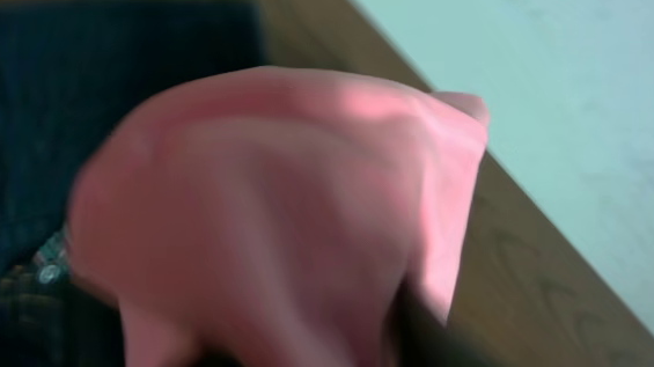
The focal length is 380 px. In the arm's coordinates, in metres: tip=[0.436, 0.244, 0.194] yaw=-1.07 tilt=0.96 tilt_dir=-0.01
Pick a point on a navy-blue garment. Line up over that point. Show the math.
Navy-blue garment: pixel (70, 59)
Going straight down, the gripper lands at: (156, 290)
Offset right in the picture ≈ -0.081 m
Offset up in the picture ≈ 0.152 m
Picture right, in the arm's axes = (cos(yaw), sin(yaw)) = (cos(-1.07), sin(-1.07)) = (0.480, -0.877)
Picture up, in the arm's axes = (-sin(yaw), cos(yaw)) = (0.877, 0.480)
Move = offset right × picture right + offset up × picture up = -0.081 × (0.480, -0.877) + 0.152 × (0.877, 0.480) = (0.094, 0.144) m
Target = tip + move = (0.436, 0.244) + (0.094, 0.144) = (0.530, 0.388) m
Length of the move = √(0.094² + 0.144²) = 0.172 m
Lined up to begin with (within 0.02 m)? 0.172 ≥ 0.02, so no
